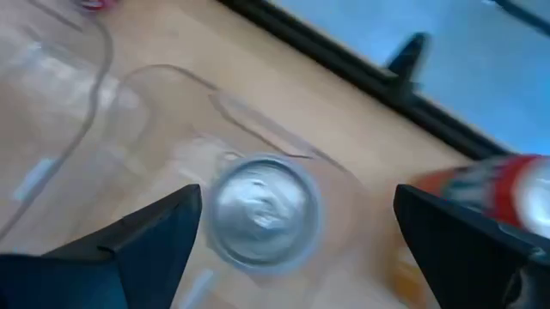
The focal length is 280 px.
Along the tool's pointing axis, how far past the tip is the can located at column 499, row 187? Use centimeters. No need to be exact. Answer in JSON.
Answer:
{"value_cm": 6}
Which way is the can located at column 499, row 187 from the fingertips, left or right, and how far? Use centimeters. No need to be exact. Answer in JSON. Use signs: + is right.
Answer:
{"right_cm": 13}
